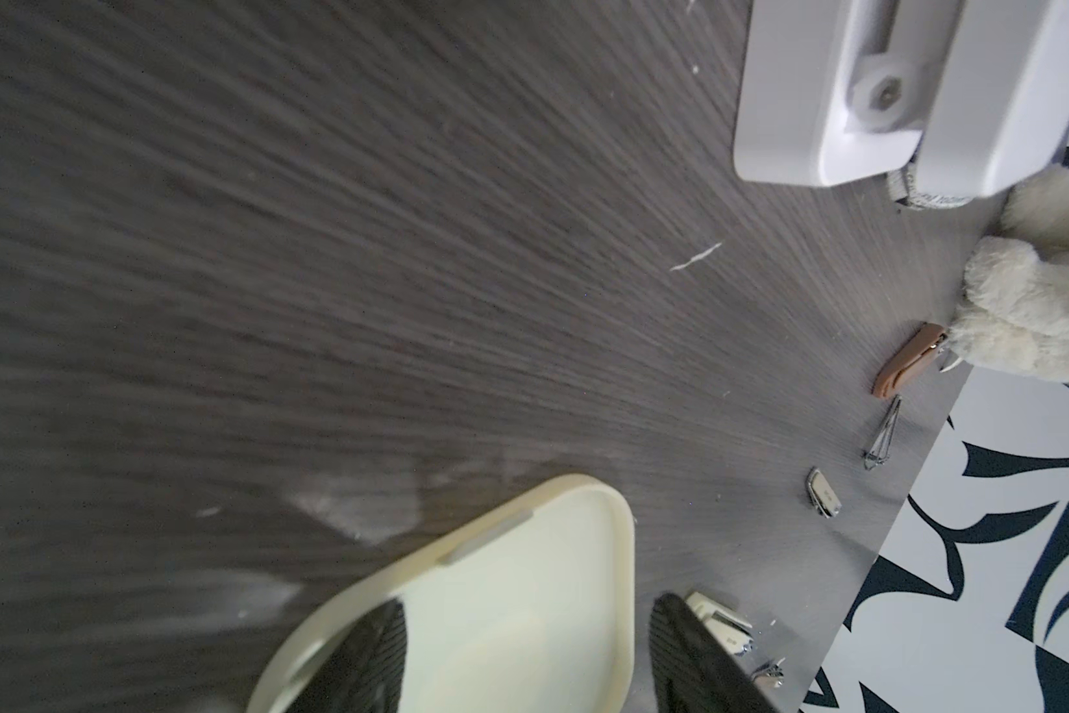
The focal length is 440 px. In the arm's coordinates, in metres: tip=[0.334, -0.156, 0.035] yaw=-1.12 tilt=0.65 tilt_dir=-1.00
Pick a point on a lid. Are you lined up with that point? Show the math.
Lid: at (514, 593)
Where the gripper would land, going straight down: (477, 573)
Gap right in the picture ≈ 0.010 m
Gap up in the picture ≈ -0.013 m
Picture right, in the arm's axes = (cos(yaw), sin(yaw)) = (cos(-1.12), sin(-1.12)) = (0.436, -0.900)
Picture up, in the arm's axes = (-sin(yaw), cos(yaw)) = (0.900, 0.436)
Move = gap right × picture right + gap up × picture up = 0.010 × (0.436, -0.900) + (-0.013) × (0.900, 0.436) = (-0.007, -0.015) m
New position = tip + move = (0.334, -0.156) + (-0.007, -0.015) = (0.327, -0.171) m
Length of the move = √((-0.007)² + (-0.015)²) = 0.017 m
Lined up (within 0.02 m)? 0.017 < 0.02, so yes
